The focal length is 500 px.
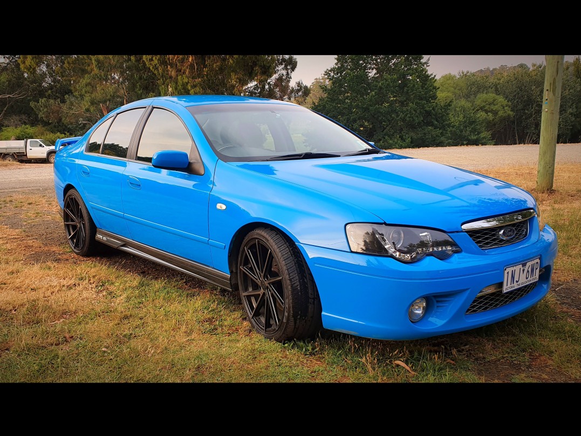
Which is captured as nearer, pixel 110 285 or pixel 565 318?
pixel 565 318

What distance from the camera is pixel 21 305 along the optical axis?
12.8ft

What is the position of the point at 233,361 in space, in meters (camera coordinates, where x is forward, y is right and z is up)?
(2.96, -0.33, -0.84)

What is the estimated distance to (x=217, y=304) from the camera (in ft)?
12.8

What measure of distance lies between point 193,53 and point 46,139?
35.1 m

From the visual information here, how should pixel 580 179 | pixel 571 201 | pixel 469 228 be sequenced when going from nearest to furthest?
1. pixel 469 228
2. pixel 571 201
3. pixel 580 179

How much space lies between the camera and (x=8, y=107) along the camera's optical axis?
43545mm

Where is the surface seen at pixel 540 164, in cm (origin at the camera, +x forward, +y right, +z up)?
(867, 430, 91)

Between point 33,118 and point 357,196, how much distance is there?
156 ft

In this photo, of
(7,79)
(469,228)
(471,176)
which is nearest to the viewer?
(469,228)

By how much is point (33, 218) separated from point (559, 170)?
1208 cm

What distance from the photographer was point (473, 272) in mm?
2624

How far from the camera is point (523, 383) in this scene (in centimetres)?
268

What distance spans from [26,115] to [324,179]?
4755 cm

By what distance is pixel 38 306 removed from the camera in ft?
12.6

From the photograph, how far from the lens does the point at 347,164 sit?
3502 mm

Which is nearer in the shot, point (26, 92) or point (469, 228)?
point (469, 228)

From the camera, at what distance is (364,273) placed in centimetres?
261

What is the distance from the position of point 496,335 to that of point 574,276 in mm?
1638

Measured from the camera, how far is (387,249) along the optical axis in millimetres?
2597

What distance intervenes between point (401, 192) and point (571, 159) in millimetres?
16771

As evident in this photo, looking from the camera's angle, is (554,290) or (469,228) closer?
(469,228)

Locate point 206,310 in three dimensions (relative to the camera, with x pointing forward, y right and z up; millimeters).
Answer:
(3750, -626, -688)
